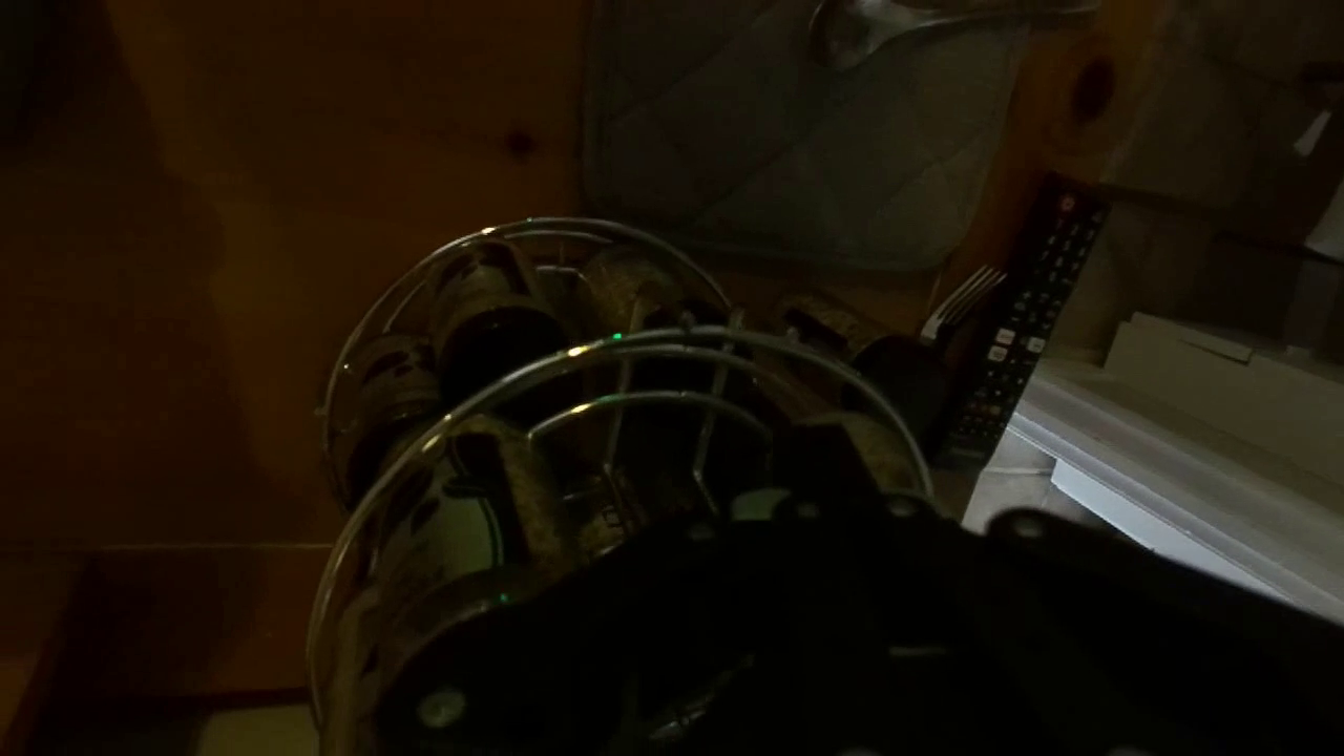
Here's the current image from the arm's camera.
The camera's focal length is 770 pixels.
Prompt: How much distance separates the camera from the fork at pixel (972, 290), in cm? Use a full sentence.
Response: The fork at pixel (972, 290) is at a depth of 41.1 centimetres.

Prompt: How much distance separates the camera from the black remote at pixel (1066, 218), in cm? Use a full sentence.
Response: The black remote at pixel (1066, 218) is at a depth of 39.7 centimetres.

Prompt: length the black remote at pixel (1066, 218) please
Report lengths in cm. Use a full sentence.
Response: The physical length of the black remote at pixel (1066, 218) comes to roughly 16.7 centimetres.

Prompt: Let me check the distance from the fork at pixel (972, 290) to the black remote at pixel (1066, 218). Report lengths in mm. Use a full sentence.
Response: The black remote at pixel (1066, 218) lies at a distance from the fork at pixel (972, 290) of about 57 millimetres.

